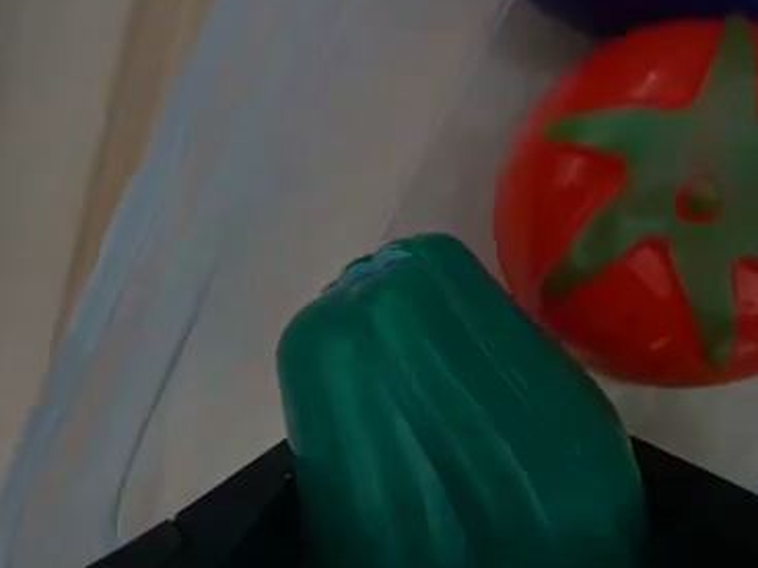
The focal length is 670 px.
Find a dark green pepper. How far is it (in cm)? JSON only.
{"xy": [470, 488], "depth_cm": 6.9}
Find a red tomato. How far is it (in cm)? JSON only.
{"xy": [695, 194], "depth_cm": 8.4}
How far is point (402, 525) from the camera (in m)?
0.07
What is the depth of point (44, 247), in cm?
13.1
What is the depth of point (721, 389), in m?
0.14
